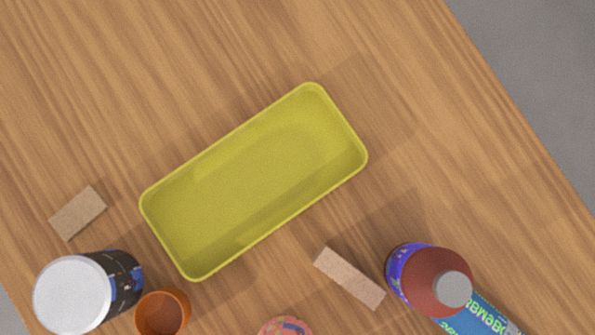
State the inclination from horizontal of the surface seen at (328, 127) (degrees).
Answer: 0 deg
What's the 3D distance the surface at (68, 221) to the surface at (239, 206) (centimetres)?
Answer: 19.5 centimeters
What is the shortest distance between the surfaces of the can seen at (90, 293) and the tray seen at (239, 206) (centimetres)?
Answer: 3.9 centimeters
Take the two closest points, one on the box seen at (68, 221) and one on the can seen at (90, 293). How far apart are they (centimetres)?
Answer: 3.1 centimeters
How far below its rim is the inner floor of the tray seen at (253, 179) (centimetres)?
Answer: 2.8 centimeters
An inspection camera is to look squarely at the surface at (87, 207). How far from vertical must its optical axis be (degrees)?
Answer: 0 deg
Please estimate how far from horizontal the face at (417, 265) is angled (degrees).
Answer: 58 deg
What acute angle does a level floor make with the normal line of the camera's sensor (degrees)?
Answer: 84 deg
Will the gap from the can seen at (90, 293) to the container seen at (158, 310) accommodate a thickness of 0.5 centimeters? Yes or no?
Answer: yes
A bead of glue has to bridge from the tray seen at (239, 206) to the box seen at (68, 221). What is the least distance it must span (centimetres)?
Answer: 4.2 centimeters
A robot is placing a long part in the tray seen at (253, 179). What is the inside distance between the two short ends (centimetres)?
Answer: 23.9 centimeters
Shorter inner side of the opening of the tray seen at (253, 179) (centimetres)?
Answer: 11.2 centimeters
